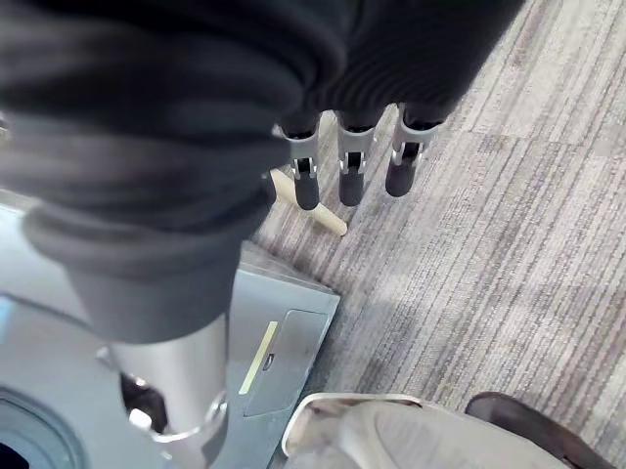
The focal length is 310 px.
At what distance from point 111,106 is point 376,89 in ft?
0.208

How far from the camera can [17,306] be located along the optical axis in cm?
16.5

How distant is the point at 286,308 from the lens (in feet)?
1.089

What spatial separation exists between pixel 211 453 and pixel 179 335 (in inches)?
1.70

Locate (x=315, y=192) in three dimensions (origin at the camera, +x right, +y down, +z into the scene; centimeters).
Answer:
(1.0, -3.2, 17.3)

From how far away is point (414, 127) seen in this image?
0.405 ft

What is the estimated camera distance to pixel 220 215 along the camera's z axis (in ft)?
0.186

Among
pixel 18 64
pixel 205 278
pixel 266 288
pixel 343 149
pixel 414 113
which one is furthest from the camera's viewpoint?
pixel 266 288

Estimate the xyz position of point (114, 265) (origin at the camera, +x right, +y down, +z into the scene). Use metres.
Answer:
(-0.031, 0.003, 0.052)

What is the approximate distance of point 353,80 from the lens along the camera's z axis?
0.077 meters

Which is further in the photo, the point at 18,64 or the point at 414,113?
the point at 414,113

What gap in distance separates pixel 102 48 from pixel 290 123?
0.280ft

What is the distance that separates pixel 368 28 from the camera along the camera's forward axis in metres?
0.061

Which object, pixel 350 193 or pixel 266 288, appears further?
pixel 266 288

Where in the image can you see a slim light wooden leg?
(330,222)

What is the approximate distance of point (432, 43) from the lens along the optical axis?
0.067 meters

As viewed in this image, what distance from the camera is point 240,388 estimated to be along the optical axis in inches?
12.52

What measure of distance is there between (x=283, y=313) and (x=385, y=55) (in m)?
0.288
